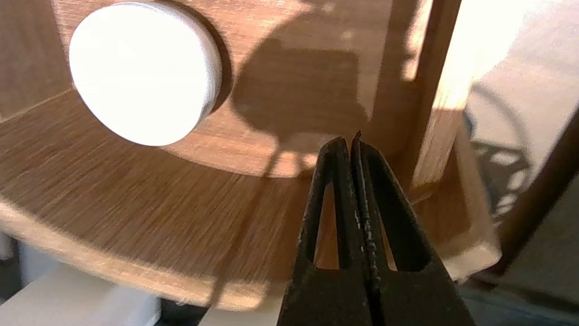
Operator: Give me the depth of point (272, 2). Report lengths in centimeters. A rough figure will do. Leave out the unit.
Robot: 22
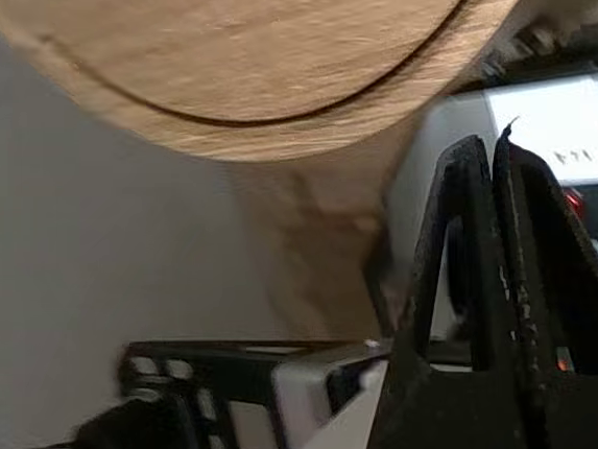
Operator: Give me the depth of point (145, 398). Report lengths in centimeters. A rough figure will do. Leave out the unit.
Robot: 68
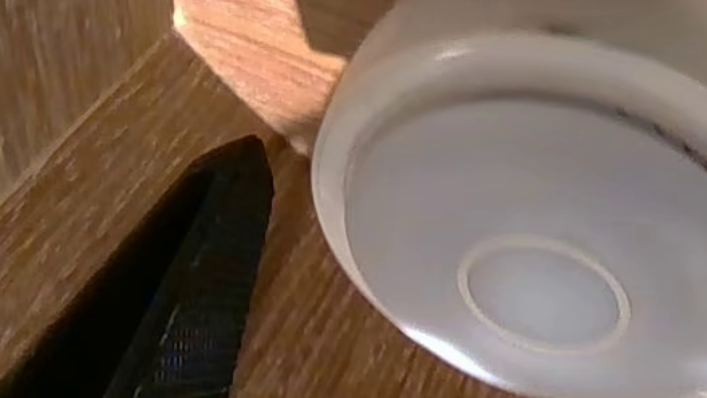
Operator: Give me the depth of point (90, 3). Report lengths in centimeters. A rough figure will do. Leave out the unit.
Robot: 16
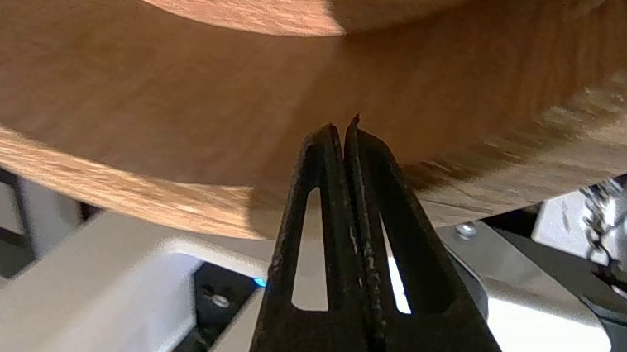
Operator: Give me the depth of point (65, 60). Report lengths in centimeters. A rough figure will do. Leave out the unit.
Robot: 19
